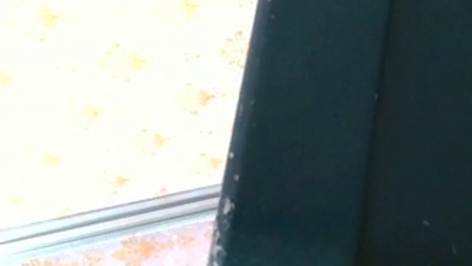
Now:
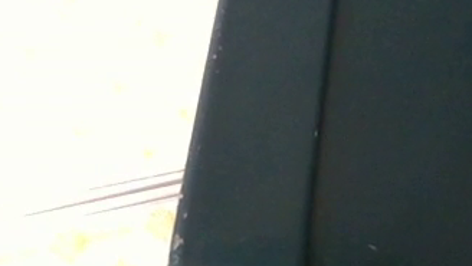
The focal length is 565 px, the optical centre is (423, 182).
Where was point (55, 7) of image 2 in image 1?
[34, 30]
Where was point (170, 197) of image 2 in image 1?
[145, 225]
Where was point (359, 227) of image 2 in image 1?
moved
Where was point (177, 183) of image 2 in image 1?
[151, 211]
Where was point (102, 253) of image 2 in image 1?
out of view
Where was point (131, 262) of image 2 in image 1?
out of view
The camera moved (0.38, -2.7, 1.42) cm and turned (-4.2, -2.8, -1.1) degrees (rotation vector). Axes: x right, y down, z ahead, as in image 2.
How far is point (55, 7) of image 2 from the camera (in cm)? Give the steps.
Match in image 1: (34, 30)
Lens distortion: too large to triangulate
Estimated depth ≈ 51.9 cm
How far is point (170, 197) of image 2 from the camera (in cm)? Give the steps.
Match in image 1: (145, 225)
Lens distortion: small
Without the rotation = (145, 225) rotated by (4.2, 2.8, 1.1) degrees = (179, 178)
Parallax in y = 178 − 197 = -19 px
Pixels from centre = 178 − 182 = -4 px
Depth = (focal length × move down − pixels from centre × move ahead) / parallax = (565 × (-2.7) − (-4) × 1.42) / (-19) = (-1525.5 − (-5.68)) / (-19) = -1519.82 / (-19) = 80.0 cm
